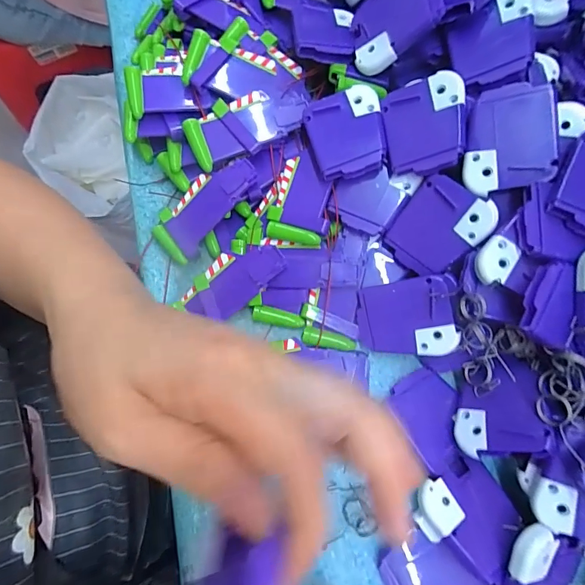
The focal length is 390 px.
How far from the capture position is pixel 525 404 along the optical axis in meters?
0.23

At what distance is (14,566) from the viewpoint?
0.676ft

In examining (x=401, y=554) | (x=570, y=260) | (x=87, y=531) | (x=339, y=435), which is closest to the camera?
(x=339, y=435)

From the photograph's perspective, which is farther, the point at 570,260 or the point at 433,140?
the point at 433,140

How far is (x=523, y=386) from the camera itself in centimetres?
23.4

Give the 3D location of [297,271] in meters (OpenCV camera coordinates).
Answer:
(0.004, -0.015, 0.275)

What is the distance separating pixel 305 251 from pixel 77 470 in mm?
223

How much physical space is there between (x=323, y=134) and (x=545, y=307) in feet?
0.58

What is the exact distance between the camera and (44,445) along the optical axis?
26.6 centimetres

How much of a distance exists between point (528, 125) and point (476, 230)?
0.07 m

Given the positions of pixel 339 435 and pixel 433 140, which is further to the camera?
pixel 433 140

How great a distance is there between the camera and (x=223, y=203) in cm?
28.4

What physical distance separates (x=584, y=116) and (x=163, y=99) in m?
0.28

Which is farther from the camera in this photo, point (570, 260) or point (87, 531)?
point (87, 531)

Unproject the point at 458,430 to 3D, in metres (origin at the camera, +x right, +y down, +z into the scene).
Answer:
(0.105, 0.087, 0.245)

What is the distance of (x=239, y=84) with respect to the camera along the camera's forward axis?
0.29m

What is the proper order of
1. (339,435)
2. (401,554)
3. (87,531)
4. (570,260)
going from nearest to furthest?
(339,435), (570,260), (401,554), (87,531)

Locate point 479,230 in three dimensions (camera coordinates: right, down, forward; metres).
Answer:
(0.119, -0.040, 0.249)

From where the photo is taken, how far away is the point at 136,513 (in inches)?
11.70

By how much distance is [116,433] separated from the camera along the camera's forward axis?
0.12 meters

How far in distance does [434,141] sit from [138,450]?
23.9cm

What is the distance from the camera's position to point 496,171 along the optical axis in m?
0.24

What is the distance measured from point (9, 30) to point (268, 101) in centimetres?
68.0
